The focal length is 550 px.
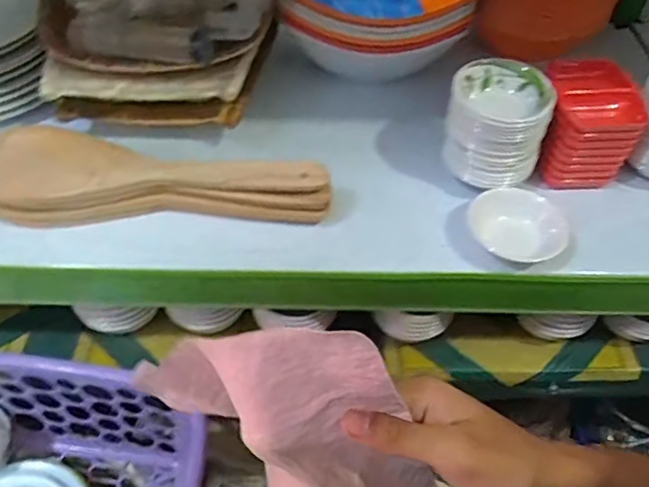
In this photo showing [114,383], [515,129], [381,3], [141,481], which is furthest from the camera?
[381,3]

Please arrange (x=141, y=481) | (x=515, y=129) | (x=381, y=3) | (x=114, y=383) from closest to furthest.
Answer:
(x=515, y=129) < (x=114, y=383) < (x=141, y=481) < (x=381, y=3)

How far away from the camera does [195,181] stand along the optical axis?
1.610ft

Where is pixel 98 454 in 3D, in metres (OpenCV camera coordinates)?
(-0.251, 0.234, 0.618)

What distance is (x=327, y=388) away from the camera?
0.902ft

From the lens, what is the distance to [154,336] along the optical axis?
58.6cm

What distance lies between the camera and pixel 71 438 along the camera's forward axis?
0.612 m

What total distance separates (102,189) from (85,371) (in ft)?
0.568

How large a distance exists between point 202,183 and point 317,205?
10.4 cm

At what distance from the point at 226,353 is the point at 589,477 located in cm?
20.9

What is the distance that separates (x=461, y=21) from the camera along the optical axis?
561mm

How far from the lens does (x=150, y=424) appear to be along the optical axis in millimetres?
583

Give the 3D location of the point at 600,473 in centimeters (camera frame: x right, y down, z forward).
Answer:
(15.6, 13.0, 31.1)

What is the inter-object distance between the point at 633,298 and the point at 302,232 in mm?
301

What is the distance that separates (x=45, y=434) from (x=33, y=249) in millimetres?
224

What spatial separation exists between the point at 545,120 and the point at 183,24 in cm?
34.0

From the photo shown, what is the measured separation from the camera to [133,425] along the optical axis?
1.908ft

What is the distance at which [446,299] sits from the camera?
49.5 cm

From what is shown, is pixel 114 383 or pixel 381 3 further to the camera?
pixel 381 3

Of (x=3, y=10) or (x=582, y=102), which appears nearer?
(x=582, y=102)

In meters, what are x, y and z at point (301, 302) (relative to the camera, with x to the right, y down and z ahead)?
(-0.021, 0.053, 0.496)

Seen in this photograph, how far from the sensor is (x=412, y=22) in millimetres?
553

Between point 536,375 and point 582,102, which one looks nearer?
point 582,102
